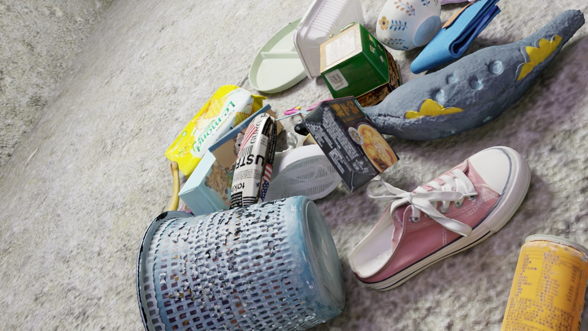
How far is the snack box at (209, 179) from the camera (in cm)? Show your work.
Opposite edges: (224, 168), (193, 213)
Real size parallel to the image plane ≈ 9.9 cm
Size in the image = √((224 - 193)² + (213 - 168)²) = 55 px
Focal length ≈ 420 px
Depth = focal length · real size / size in the image = 420 · 9.9 / 55 = 75.6 cm
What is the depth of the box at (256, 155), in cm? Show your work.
Opposite edges: (264, 113), (246, 205)
Real size parallel to the image plane ≈ 14.2 cm
Size in the image = √((264 - 246)² + (205 - 113)²) = 94 px
Depth = focal length · real size / size in the image = 420 · 14.2 / 94 = 63.4 cm
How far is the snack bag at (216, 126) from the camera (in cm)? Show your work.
Opposite edges: (180, 171), (261, 95)
Real size parallel to the image plane ≈ 24.2 cm
Size in the image = √((261 - 180)² + (171 - 95)²) = 111 px
Depth = focal length · real size / size in the image = 420 · 24.2 / 111 = 91.6 cm
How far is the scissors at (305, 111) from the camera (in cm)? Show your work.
Opposite edges: (275, 119), (333, 98)
Real size parallel to the image plane ≈ 11.4 cm
Size in the image = √((333 - 275)² + (119 - 98)²) = 62 px
Depth = focal length · real size / size in the image = 420 · 11.4 / 62 = 77.2 cm
